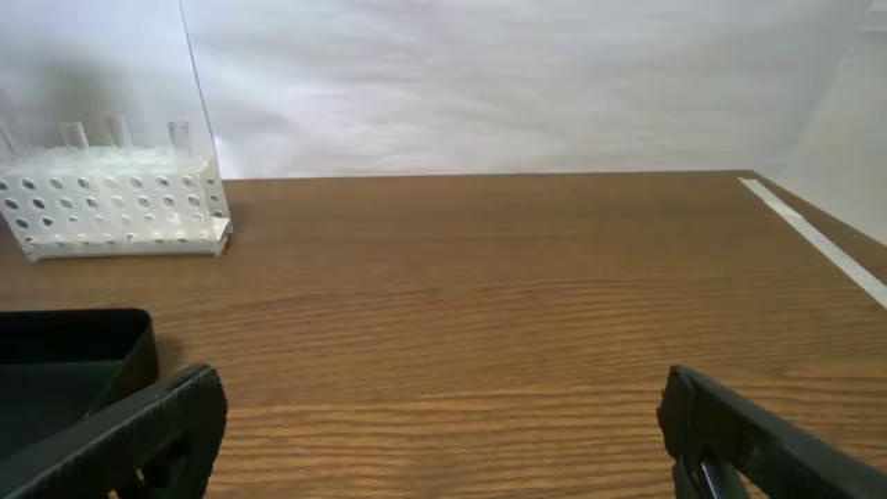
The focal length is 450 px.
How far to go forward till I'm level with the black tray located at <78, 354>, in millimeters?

about 141 millimeters

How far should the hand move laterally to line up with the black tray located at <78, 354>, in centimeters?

27.0 centimeters to the left

